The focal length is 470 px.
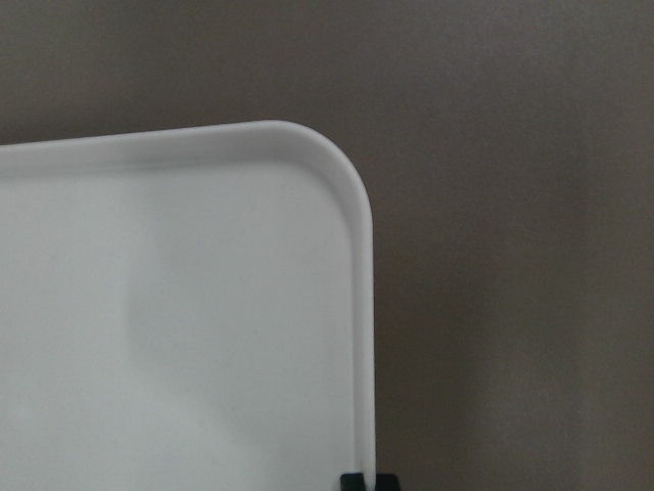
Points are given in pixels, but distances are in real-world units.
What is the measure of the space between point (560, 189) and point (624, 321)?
63 millimetres

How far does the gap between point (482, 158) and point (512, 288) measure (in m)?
0.059

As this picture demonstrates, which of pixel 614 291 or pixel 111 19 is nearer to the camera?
pixel 614 291

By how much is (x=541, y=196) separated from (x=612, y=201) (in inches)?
1.15

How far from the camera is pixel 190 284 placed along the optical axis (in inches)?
8.77

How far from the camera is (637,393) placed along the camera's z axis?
0.662 feet

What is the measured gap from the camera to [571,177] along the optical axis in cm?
20.4

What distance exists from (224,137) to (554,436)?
7.80 inches

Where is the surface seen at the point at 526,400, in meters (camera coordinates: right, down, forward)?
(0.088, 0.069, 0.209)

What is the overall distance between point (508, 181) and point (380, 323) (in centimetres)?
8.5

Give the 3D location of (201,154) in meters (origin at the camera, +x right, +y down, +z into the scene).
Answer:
(-0.059, -0.042, 0.221)

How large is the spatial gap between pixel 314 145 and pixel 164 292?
0.099 m

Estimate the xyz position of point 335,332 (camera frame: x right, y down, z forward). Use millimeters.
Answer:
(3, 40, 211)

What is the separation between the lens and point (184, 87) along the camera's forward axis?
23.1 cm

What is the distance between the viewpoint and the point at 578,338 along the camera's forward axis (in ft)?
0.673

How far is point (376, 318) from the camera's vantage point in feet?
0.714

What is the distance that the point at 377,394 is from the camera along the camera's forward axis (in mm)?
218

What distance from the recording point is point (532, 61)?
0.206 meters

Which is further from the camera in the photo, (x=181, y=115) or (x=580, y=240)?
(x=181, y=115)

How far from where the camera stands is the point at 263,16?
0.737ft
